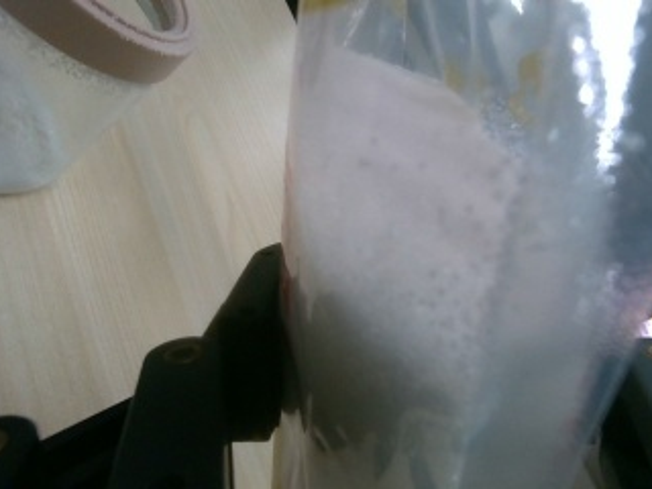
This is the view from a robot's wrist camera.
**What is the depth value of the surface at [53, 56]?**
12.8 cm

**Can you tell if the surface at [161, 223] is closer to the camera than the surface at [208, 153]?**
Yes

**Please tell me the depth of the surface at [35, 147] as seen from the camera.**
15.7 cm

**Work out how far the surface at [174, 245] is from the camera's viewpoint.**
23.4 cm

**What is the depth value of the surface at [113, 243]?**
20.4 cm

